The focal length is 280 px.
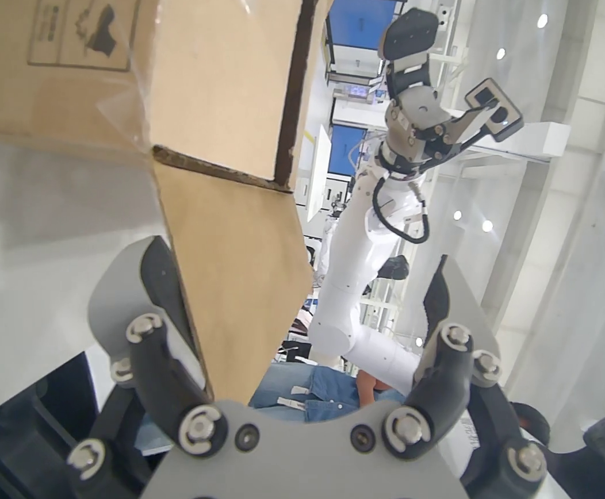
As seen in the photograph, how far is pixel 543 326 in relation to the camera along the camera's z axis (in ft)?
13.465

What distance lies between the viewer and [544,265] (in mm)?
4019

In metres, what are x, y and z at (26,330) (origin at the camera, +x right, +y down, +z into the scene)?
(-0.230, 0.068, 0.219)

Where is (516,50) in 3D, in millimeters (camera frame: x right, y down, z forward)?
(3829, -3565, 4482)

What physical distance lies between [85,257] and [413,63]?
38.2 centimetres

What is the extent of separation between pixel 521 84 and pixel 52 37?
21.161 feet

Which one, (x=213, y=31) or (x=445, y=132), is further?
(x=445, y=132)

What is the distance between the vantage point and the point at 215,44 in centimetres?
11.8

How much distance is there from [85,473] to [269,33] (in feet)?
0.694

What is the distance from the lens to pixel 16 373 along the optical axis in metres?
0.214

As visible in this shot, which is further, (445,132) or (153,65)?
(445,132)

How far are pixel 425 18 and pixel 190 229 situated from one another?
0.289 meters

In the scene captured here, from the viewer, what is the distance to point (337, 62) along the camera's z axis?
5219mm

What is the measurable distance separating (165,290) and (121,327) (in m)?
0.019

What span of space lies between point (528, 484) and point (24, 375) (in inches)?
13.13

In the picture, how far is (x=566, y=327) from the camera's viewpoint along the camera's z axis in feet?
12.164

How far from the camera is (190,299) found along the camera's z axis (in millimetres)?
108

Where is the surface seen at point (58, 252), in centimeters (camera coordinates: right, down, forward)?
(-21.6, 0.3, 23.7)

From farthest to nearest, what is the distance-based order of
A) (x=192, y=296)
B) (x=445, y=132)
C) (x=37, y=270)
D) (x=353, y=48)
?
(x=353, y=48)
(x=445, y=132)
(x=37, y=270)
(x=192, y=296)

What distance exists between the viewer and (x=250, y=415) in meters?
0.062

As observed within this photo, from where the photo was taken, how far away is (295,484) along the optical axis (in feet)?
0.170

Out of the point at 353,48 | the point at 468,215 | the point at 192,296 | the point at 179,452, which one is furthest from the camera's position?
the point at 468,215

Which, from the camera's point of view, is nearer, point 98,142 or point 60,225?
point 98,142
